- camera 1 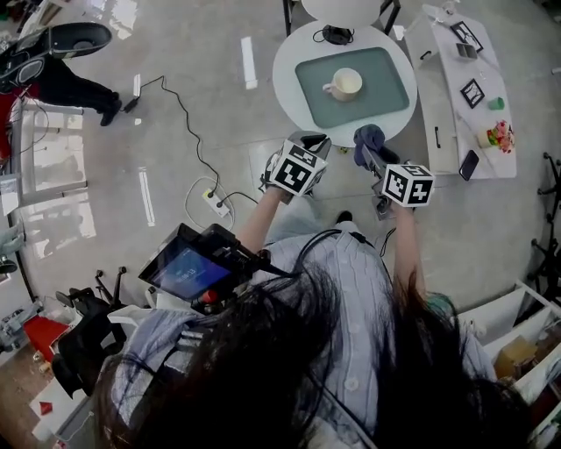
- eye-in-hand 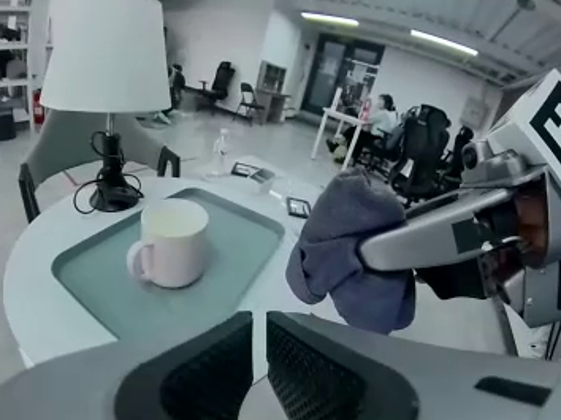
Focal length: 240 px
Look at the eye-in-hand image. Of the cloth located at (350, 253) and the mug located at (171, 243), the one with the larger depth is the mug.
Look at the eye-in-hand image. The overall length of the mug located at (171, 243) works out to 118 mm.
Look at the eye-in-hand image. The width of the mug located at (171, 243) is 82 mm.
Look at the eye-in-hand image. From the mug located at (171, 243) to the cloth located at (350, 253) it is 193 mm.
